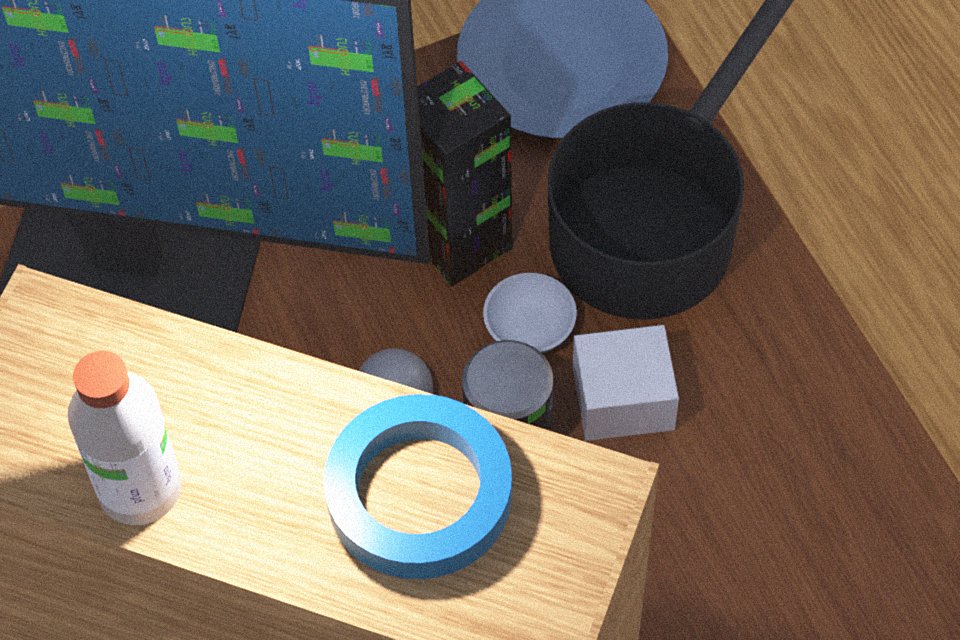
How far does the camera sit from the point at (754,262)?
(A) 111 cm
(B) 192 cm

(B) 192 cm

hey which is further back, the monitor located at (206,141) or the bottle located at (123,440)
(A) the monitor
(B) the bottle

(A) the monitor

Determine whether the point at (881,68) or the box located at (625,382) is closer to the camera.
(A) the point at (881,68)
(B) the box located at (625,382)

(B) the box located at (625,382)

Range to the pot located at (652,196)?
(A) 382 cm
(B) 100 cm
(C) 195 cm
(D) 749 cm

(C) 195 cm

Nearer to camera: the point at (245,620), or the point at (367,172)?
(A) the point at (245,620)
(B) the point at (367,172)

(A) the point at (245,620)

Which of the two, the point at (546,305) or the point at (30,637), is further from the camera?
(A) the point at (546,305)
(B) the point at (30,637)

(A) the point at (546,305)

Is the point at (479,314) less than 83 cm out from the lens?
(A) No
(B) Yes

(A) No

